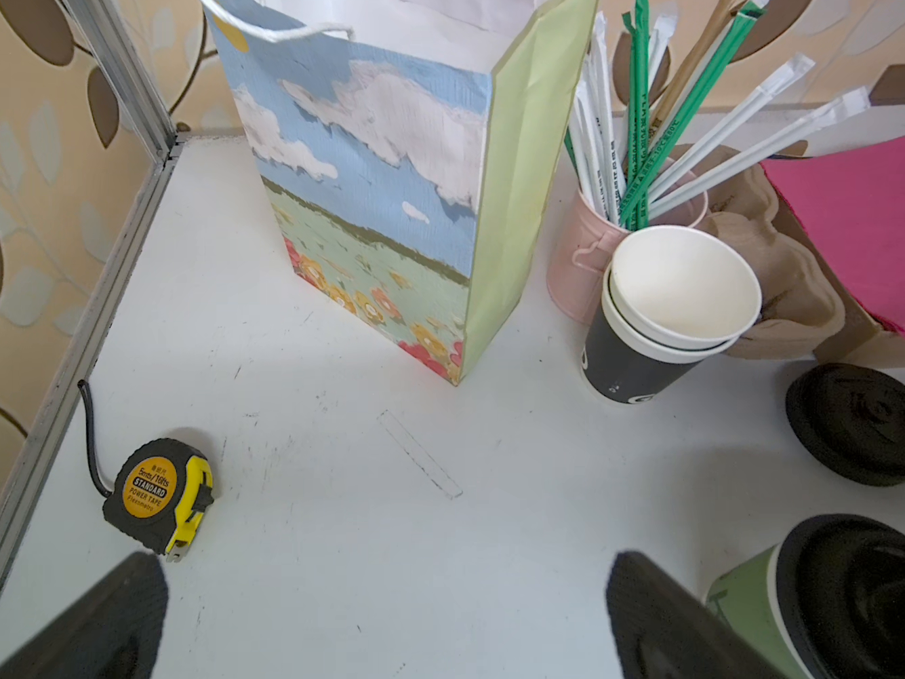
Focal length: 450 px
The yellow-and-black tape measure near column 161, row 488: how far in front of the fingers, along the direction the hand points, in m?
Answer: about 0.19 m
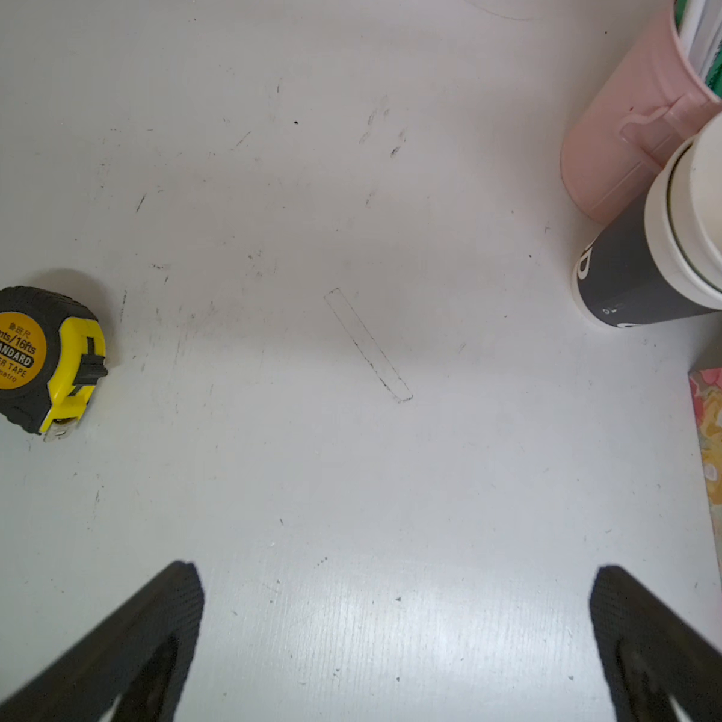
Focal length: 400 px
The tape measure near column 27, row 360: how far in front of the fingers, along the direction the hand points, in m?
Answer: about 0.14 m
